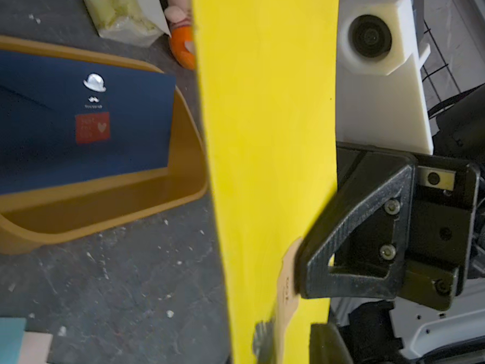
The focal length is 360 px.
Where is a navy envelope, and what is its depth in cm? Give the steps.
Position in the image: (39, 126)
Opposite edges: (54, 185), (66, 58)
Size in pixels = √((66 - 54)² + (185 - 58)²) = 128 px
Physical size ≈ 10.8 cm
Depth = focal length · physical size / size in pixels = 360 · 10.8 / 128 = 30.4 cm
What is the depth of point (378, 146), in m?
0.19
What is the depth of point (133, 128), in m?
0.39
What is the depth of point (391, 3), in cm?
16.2
